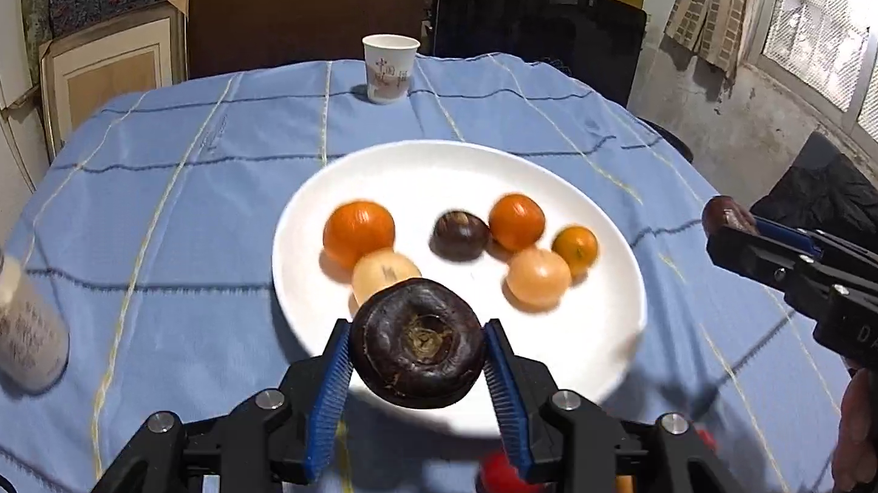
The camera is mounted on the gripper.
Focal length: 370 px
Operator: If you crop this photo from the bottom edge upward, is the small dark fruit seen at x=460, y=236 the last of the two to be cut away, compared with the dark brown round fruit seen at x=419, y=342?
Robot: yes
Operator: Reading the photo row by row from the top, which of the small dark fruit seen at x=460, y=236 or the paper cup seen at x=389, y=69 would you reach first?
Robot: the paper cup
